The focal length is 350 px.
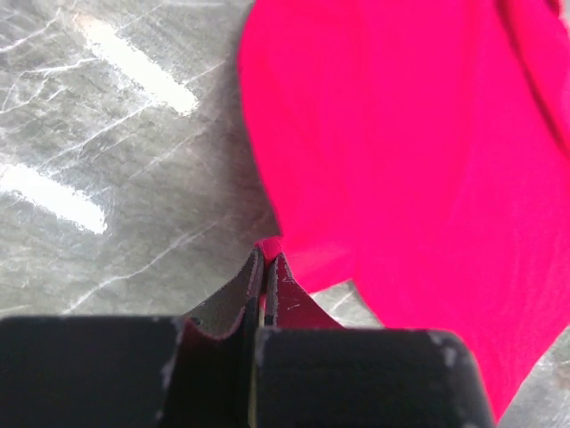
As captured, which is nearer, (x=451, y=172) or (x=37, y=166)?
(x=37, y=166)

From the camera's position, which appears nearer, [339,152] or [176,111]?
[176,111]

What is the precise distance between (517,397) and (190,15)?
706 mm

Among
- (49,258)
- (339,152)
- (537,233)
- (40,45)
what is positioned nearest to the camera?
(40,45)

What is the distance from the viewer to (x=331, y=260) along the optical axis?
0.31 m

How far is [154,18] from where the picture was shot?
24.6cm

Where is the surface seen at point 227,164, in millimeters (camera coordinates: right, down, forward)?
(-47, -43, 291)

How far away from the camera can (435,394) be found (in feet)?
0.10

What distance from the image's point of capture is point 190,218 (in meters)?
0.29

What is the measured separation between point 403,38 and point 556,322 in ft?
1.38

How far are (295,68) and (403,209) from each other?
164 mm

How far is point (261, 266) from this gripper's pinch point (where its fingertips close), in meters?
0.03

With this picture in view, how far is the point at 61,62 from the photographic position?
0.760ft

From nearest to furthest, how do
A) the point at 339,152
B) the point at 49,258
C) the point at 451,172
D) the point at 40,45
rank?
1. the point at 40,45
2. the point at 49,258
3. the point at 339,152
4. the point at 451,172

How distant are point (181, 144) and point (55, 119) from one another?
0.279 feet

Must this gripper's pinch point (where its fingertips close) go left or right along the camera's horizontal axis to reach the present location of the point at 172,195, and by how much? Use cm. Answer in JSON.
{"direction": "left", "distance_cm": 8.4}

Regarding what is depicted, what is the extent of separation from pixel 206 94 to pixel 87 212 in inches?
5.01

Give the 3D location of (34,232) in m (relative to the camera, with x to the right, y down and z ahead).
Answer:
(-0.180, 0.012, 0.249)

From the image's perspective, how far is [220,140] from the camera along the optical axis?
28.4 cm

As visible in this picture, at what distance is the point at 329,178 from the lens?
12.08 inches

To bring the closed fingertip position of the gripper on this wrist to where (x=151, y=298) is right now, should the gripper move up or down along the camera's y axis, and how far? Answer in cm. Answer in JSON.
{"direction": "down", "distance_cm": 5.2}

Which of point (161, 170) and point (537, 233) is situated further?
point (537, 233)

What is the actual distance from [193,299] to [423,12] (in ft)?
1.08

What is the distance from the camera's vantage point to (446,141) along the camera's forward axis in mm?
336

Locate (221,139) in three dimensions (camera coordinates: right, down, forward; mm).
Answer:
(-51, -63, 284)

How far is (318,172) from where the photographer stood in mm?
304

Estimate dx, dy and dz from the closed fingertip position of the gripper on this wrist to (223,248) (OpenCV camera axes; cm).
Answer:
(-4.7, 1.1, 15.8)
